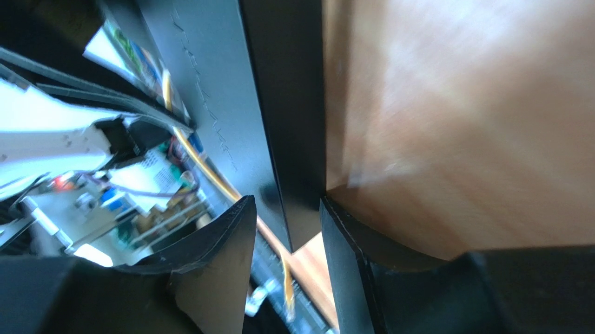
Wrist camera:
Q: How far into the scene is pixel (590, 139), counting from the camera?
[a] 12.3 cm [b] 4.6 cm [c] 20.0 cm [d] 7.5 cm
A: b
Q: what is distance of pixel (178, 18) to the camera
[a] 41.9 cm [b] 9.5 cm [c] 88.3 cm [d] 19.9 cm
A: b
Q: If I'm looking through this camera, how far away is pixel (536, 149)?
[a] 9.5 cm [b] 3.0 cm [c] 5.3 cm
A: c
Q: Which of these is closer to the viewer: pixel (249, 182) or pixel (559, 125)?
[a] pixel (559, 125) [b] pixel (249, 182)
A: a
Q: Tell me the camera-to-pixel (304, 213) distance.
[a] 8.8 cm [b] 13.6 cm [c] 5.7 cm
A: b
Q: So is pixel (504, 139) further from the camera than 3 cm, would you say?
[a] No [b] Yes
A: b
